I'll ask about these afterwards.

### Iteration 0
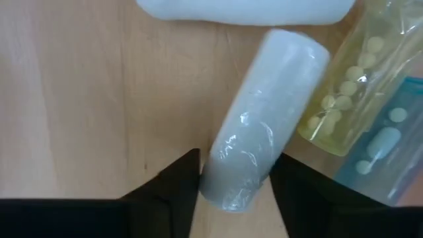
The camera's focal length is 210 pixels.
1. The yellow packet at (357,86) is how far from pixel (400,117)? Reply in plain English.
The distance is about 0.023 m.
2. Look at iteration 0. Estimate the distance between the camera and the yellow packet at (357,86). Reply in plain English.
I'd estimate 0.086 m.
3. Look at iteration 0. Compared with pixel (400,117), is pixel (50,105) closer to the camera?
no

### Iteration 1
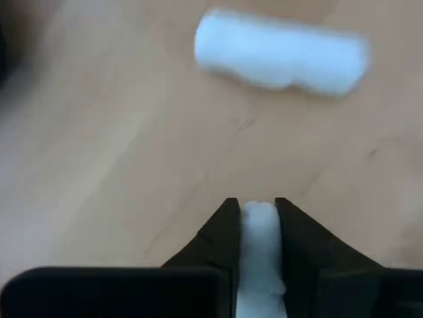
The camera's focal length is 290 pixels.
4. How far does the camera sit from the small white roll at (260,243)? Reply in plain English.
Estimated at 0.085 m.

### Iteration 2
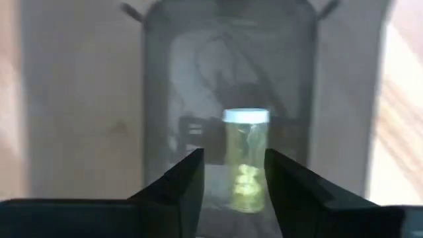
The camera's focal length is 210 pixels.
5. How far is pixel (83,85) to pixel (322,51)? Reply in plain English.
My estimate is 0.183 m.

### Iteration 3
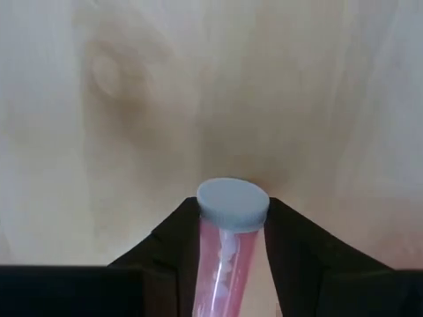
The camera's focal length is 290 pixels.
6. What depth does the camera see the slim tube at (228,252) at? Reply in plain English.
Somewhere near 0.098 m.
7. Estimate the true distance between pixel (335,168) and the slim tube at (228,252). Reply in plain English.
The distance is about 0.056 m.
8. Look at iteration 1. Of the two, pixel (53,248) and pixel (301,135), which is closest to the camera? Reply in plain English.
It's pixel (301,135).

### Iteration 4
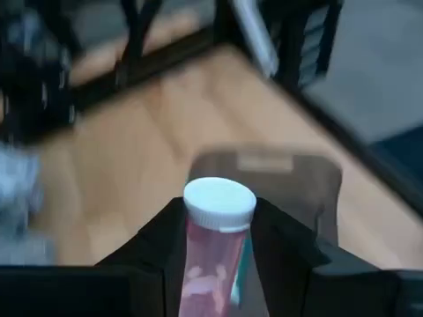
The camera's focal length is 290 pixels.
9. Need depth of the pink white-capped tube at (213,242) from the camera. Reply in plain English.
It's 0.101 m away.
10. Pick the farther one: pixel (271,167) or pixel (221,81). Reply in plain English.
Pixel (221,81) is deeper.
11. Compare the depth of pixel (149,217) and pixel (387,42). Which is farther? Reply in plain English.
Pixel (387,42) lies farther out.

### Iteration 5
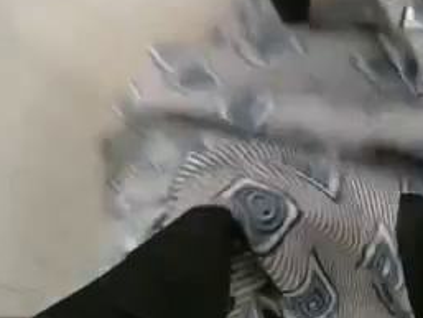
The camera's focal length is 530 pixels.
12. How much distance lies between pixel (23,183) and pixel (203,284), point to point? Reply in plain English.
They're about 0.238 m apart.
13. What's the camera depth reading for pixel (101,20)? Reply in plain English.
Looks like 0.309 m.
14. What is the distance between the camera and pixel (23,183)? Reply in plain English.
Around 0.295 m.
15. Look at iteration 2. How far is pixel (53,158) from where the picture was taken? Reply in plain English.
Around 0.177 m.
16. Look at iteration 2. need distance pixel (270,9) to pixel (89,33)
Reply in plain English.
0.139 m
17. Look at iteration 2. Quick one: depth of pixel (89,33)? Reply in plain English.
It's about 0.166 m away.
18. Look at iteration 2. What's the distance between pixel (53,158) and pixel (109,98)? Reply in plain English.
It's about 0.073 m.
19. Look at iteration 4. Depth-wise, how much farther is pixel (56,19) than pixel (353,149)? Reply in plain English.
Around 0.400 m, I think.
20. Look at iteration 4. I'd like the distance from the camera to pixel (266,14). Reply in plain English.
It's 0.529 m away.
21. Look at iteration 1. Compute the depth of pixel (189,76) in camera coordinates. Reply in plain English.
The depth is 0.160 m.
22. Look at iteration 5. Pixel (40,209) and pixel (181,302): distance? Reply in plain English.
0.247 m or so.
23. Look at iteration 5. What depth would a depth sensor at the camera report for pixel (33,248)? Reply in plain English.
It's about 0.290 m away.
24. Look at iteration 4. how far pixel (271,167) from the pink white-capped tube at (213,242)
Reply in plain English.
0.213 m
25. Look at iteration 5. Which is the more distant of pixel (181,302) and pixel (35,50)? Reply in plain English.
Pixel (35,50) is the more distant one.
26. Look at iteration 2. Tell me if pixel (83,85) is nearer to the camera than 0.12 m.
no
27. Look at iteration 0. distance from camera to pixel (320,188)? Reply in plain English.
Maybe 0.067 m.
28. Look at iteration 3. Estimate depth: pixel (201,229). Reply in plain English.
Its depth is about 0.098 m.
